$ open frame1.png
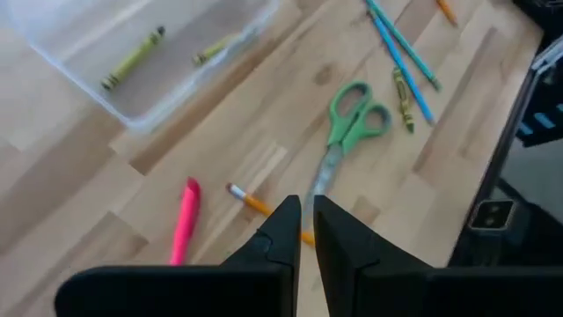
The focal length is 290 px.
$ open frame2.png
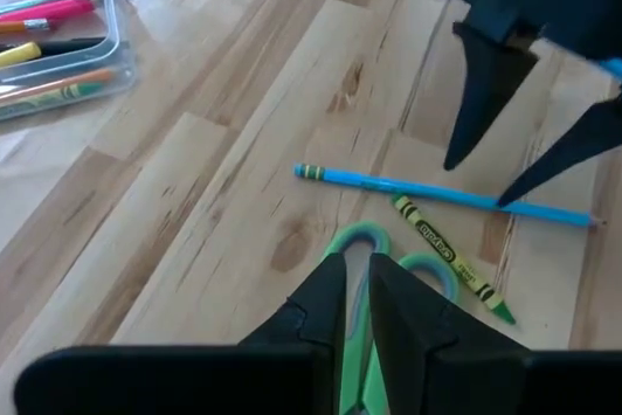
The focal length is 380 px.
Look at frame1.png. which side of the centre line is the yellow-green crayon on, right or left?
left

